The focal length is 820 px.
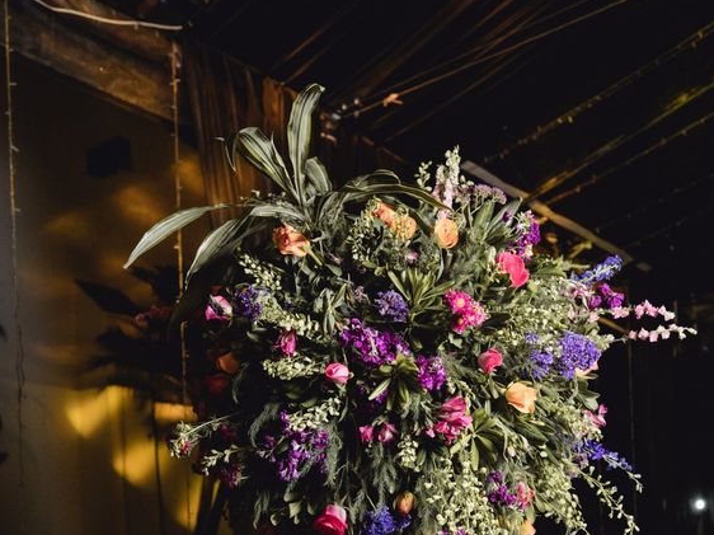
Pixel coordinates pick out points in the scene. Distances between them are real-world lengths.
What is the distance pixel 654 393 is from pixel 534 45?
3.89 meters

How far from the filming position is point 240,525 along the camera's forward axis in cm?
235

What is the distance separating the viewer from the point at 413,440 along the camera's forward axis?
4.12ft

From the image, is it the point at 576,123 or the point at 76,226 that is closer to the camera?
the point at 76,226

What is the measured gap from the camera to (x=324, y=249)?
4.46 feet

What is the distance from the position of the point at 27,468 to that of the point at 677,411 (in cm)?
578

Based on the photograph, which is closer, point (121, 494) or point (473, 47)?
point (121, 494)

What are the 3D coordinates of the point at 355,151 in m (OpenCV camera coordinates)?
(-0.01, -0.44, 3.15)

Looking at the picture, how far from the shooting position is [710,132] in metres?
4.21

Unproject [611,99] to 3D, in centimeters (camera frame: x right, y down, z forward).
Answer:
(114, -75, 364)

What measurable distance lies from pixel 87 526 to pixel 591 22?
2.38 m

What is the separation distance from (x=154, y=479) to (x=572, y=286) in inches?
53.0

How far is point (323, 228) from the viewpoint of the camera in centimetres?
136

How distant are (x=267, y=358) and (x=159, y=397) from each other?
45.3 inches

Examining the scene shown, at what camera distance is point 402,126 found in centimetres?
323

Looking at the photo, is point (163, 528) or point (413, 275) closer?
point (413, 275)

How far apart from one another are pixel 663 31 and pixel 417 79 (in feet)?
3.63

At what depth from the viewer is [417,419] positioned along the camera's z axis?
48.9 inches

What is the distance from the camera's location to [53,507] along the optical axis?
6.55 feet

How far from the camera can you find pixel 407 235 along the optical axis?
1.33 meters

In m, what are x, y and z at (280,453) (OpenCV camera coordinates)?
(-0.12, 0.28, 1.25)

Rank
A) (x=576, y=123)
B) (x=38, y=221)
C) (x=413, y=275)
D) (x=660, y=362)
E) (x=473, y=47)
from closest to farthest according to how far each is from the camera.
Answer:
(x=413, y=275) < (x=38, y=221) < (x=473, y=47) < (x=576, y=123) < (x=660, y=362)

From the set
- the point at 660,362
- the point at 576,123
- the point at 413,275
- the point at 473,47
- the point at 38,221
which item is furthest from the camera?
the point at 660,362
